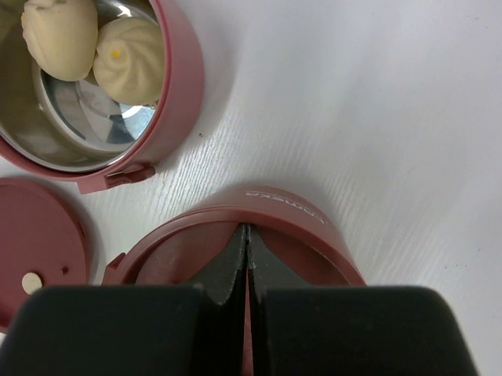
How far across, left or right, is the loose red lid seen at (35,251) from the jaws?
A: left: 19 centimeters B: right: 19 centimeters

A

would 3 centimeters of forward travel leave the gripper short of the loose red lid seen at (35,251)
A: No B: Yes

B

